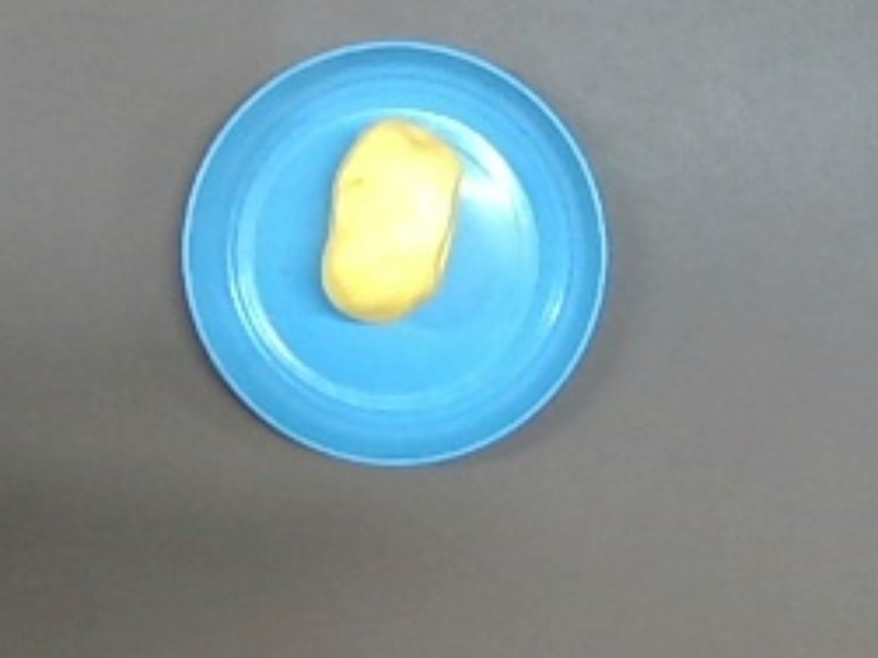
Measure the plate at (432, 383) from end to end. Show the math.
Physical span ≈ 20.0 cm
Endpoints: (183, 253), (606, 253)
Span in pixels = 606 - 183 = 423 px
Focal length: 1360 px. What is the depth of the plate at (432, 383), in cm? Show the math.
Distance = focal length · physical span / span in pixels = 1360 · 20.0 / 423 = 64.3 cm
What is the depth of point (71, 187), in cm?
65.4
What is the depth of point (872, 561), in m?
0.674
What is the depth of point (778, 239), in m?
0.662
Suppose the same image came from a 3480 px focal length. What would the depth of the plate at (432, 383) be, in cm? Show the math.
Distance = focal length · physical span / span in pixels = 3480 · 20.0 / 423 = 164.5 cm
